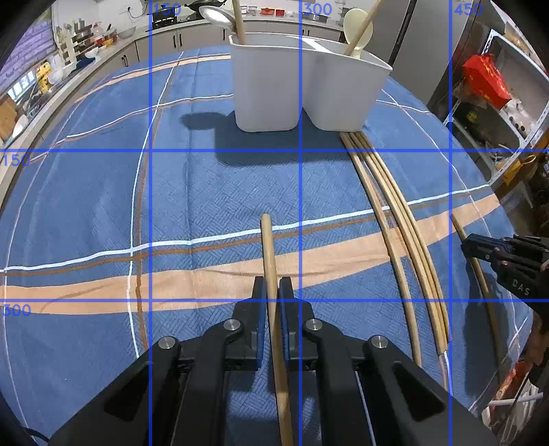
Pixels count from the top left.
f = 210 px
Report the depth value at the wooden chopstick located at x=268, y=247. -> 14.0 centimetres
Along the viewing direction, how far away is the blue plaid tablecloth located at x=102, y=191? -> 14.7 centimetres
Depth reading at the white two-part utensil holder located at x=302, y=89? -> 15.8 centimetres
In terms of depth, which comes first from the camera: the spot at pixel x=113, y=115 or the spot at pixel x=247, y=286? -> The spot at pixel x=247, y=286
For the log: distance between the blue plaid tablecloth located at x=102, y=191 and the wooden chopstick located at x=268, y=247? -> 16.3 centimetres
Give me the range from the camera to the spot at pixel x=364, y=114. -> 19.1 centimetres
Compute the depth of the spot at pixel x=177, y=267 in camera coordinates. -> 12.8 centimetres
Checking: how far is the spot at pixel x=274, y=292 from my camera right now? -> 12.5 centimetres
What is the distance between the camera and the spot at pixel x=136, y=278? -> 11.9 centimetres
